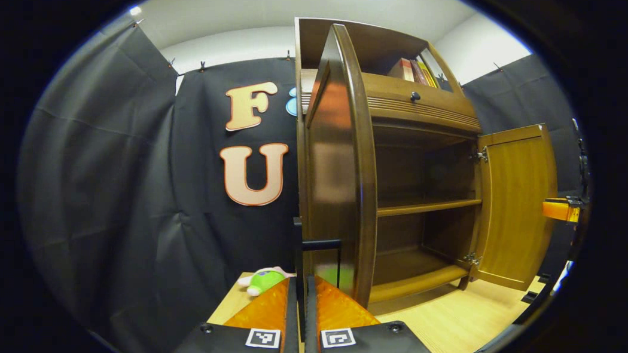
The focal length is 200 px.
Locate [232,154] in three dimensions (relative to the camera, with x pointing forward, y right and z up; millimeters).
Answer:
(795, -359, 117)

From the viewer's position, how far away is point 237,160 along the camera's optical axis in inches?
31.42

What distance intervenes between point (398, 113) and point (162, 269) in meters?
1.048

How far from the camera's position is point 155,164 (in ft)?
2.098

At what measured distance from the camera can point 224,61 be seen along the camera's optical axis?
89.4 cm

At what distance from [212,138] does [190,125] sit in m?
0.161

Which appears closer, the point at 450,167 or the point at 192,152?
the point at 450,167

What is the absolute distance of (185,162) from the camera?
768 millimetres

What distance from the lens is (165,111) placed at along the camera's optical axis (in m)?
0.718

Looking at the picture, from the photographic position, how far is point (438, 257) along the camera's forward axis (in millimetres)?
559

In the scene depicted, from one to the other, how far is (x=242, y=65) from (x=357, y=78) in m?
1.035

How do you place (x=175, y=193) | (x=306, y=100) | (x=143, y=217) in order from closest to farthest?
(x=306, y=100)
(x=143, y=217)
(x=175, y=193)

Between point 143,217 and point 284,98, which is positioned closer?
point 143,217

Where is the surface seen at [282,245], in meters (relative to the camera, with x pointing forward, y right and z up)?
(0.828, -0.146, -0.366)

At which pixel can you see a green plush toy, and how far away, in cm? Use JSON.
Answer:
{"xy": [265, 279], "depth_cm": 49.4}

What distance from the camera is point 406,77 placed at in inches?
21.05

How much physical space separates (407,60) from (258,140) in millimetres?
745

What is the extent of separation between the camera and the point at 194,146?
79.1 cm
